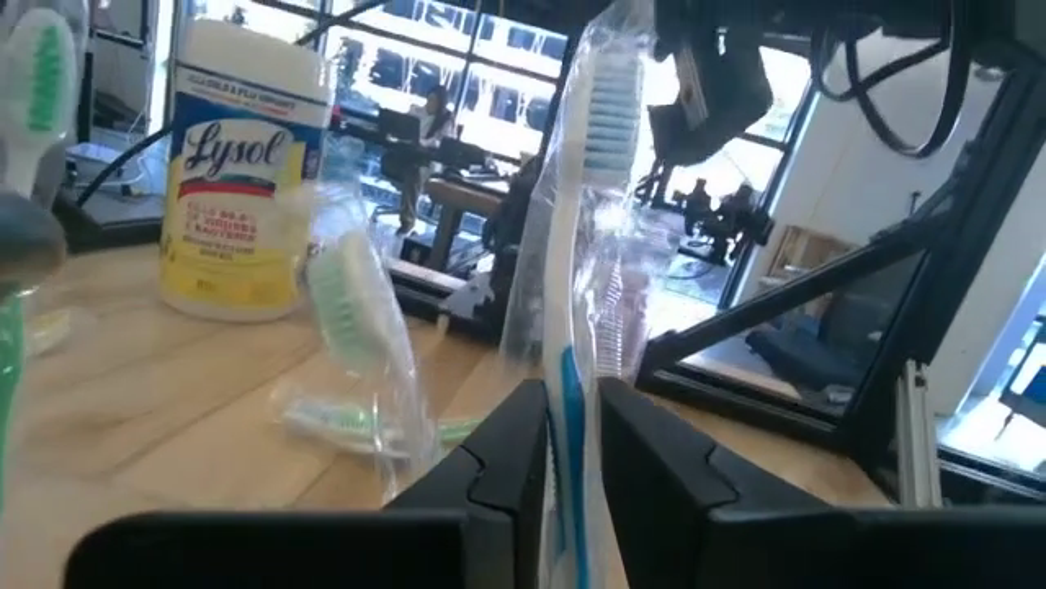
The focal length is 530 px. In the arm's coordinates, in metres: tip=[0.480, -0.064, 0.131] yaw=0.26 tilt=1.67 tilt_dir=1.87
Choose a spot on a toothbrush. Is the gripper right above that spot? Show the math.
Toothbrush: at (38, 100)
Going straight down, the gripper lands at: (571, 401)
Gap right in the picture: about -0.133 m
Gap up in the picture: about 0.023 m
Picture right, in the arm's axes = (cos(yaw), sin(yaw)) = (cos(0.26), sin(0.26)) = (0.966, 0.257)
Picture up, in the arm's axes = (-sin(yaw), cos(yaw)) = (-0.257, 0.966)
Move = gap right * picture right + gap up * picture up = -0.133 * (0.966, 0.257) + 0.023 * (-0.257, 0.966) = (-0.134, -0.012) m
Target = tip + move = (0.480, -0.064) + (-0.134, -0.012) = (0.346, -0.076) m
Distance to move = sqrt((-0.134)^2 + (-0.012)^2) = 0.135 m
Lined up (within 0.02 m)? 0.135 >= 0.02, so no
